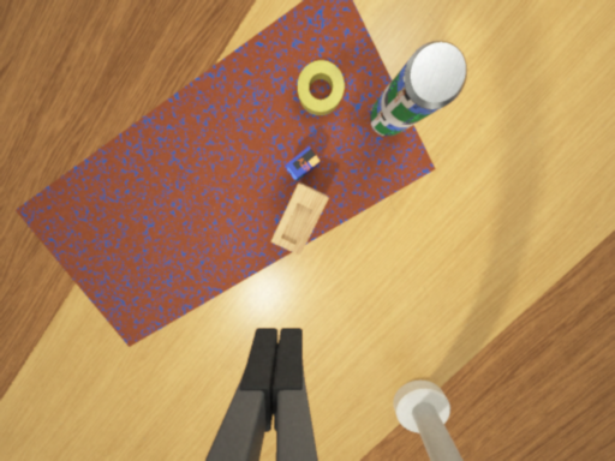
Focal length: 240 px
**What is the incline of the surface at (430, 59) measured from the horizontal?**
0 degrees.

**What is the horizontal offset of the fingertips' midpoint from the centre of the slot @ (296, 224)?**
2.5 cm.

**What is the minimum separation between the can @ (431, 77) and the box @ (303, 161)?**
8.9 cm.

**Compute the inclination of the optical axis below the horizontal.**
79 degrees.

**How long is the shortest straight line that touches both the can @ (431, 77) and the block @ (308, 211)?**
11.1 cm.

